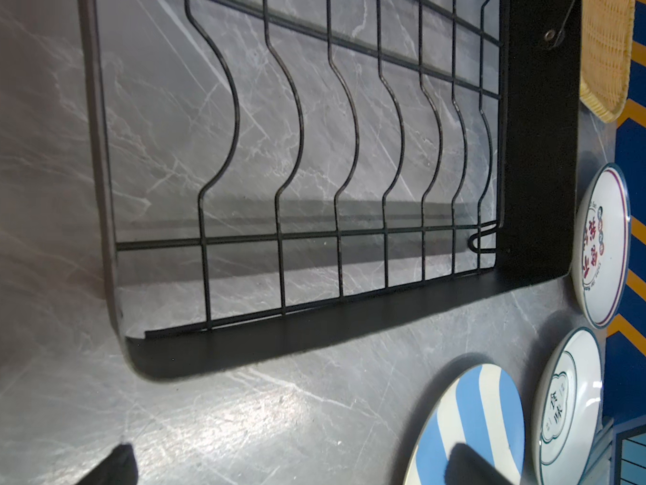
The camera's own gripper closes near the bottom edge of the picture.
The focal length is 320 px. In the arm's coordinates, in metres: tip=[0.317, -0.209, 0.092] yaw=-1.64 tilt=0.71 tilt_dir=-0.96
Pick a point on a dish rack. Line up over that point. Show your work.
Dish rack: at (520, 241)
Spot straight below the gripper: (209, 383)
Error right in the picture: about 0.234 m
Error up in the picture: about 0.071 m
Picture right, in the arm's axes = (cos(yaw), sin(yaw)) = (cos(-1.64), sin(-1.64)) = (-0.069, -0.998)
Picture up, in the arm's axes = (-sin(yaw), cos(yaw)) = (0.998, -0.069)
Move = error right * picture right + error up * picture up = 0.234 * (-0.069, -0.998) + 0.071 * (0.998, -0.069) = (0.055, -0.238) m
New position = tip + move = (0.317, -0.209) + (0.055, -0.238) = (0.372, -0.447) m
Distance to move = sqrt(0.055^2 + (-0.238)^2) = 0.244 m
Lined up before moving (within 0.02 m)? 0.244 >= 0.02, so no
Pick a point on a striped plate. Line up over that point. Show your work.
Striped plate: at (478, 418)
Spot straight below the gripper: (209, 383)
Error right in the picture: about 0.253 m
Error up in the picture: about -0.080 m
Picture right, in the arm's axes = (cos(yaw), sin(yaw)) = (cos(-1.64), sin(-1.64)) = (-0.069, -0.998)
Picture up, in the arm's axes = (-sin(yaw), cos(yaw)) = (0.998, -0.069)
Move = error right * picture right + error up * picture up = 0.253 * (-0.069, -0.998) + (-0.080) * (0.998, -0.069) = (-0.097, -0.247) m
New position = tip + move = (0.317, -0.209) + (-0.097, -0.247) = (0.220, -0.456) m
Distance to move = sqrt((-0.097)^2 + (-0.247)^2) = 0.265 m
Lined up before moving (within 0.02 m)? 0.265 >= 0.02, so no
